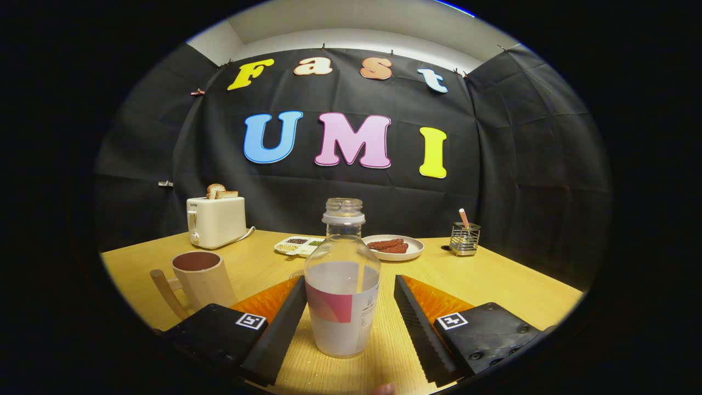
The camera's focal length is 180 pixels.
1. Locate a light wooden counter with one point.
column 493, row 280
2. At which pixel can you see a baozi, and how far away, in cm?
This image doesn't seem to have a baozi in it.
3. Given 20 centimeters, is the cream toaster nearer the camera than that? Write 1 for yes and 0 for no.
0
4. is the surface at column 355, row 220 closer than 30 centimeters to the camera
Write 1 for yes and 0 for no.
1
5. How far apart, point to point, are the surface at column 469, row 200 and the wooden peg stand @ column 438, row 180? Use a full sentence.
This photo doesn't show any wooden peg stand.
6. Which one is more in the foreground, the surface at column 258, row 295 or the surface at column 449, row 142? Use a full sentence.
Of the two, the surface at column 258, row 295 and the surface at column 449, row 142, the one nearest the camera is the surface at column 258, row 295.
